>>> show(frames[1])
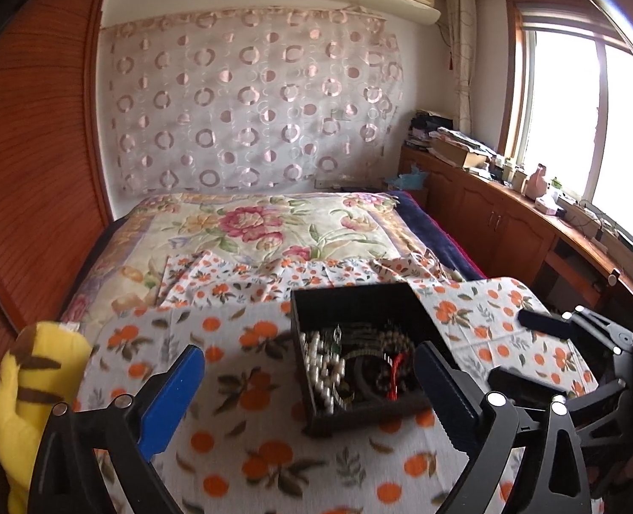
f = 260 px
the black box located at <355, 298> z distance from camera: 26.4 cm.
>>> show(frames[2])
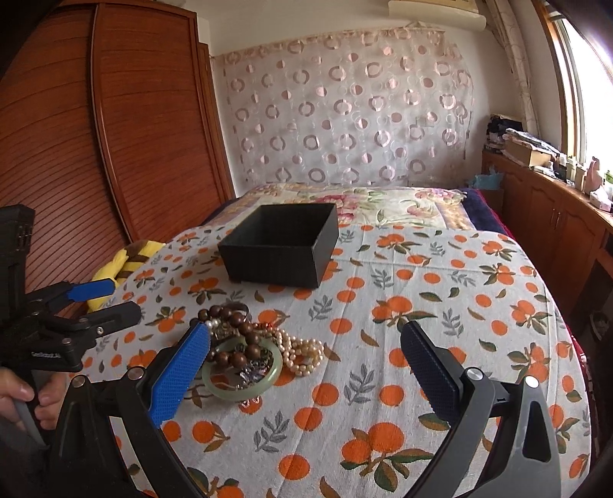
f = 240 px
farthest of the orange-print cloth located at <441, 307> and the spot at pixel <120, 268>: The spot at pixel <120, 268>.
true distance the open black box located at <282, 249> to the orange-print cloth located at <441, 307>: 18.2 cm.
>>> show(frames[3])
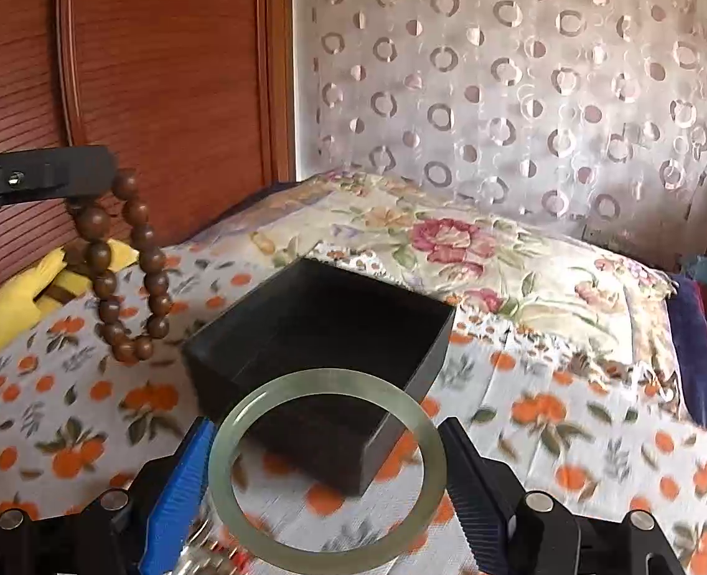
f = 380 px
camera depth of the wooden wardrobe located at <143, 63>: 74.7 cm.
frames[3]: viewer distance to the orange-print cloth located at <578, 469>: 19.8 cm.
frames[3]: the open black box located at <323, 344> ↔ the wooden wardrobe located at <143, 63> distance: 92.4 cm.
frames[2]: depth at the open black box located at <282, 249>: 25.2 cm.
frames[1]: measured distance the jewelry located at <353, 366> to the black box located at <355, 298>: 7.2 cm.
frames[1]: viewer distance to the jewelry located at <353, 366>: 21.7 cm.
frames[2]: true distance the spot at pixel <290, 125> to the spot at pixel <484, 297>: 214.2 cm.
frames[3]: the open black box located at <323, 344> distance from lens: 28.4 cm.
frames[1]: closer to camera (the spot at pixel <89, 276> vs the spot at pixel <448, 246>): The spot at pixel <89, 276>.
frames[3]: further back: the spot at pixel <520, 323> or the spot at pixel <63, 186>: The spot at pixel <520, 323>.
